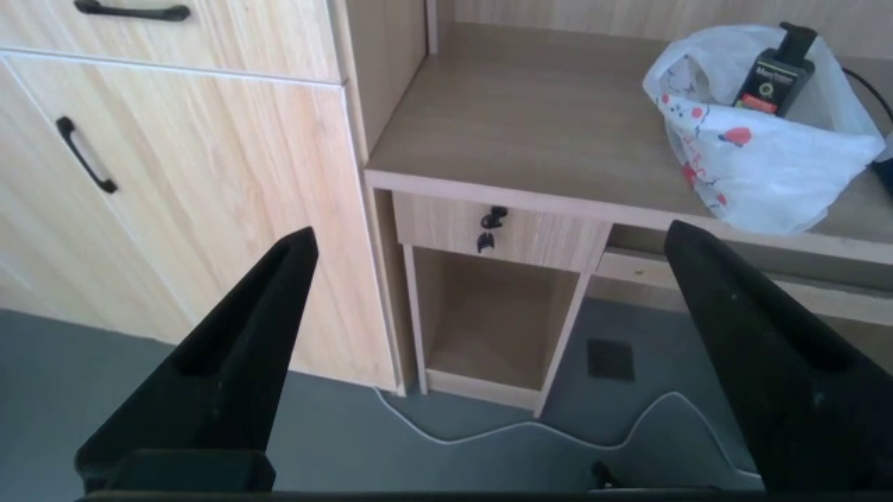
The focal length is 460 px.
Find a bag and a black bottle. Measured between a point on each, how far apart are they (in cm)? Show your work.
Bag: pixel (770, 166), depth ≈ 45.1 cm
Black bottle: pixel (779, 74), depth ≈ 53.1 cm
Gap in the image plane ≈ 14.0 cm
Depth gap = 53.1 − 45.1 = 8.0 cm
Total distance = √(gap in the image plane² + depth gap²) = √(14.0² + 8.0²) = 16.1 cm
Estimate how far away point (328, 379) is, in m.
1.012
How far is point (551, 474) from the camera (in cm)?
89.9
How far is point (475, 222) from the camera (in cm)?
56.5
